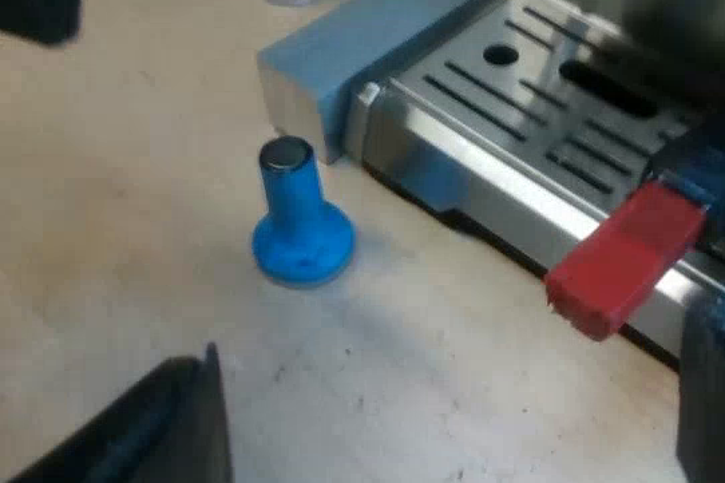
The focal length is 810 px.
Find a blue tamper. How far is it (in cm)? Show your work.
Pixel: (301, 228)
Edge pixels: (303, 139), (303, 286)
Apparent size = 286 − 139 = 147 px
Actual size ≈ 7.7 cm
Distance = focal length × actual size / apparent size = 810 × 7.7 / 147 = 42.4 cm
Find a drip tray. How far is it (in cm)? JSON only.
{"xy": [561, 101], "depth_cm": 43.8}
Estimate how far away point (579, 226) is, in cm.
38.5
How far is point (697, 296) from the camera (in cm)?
35.7
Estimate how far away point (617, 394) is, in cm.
38.8
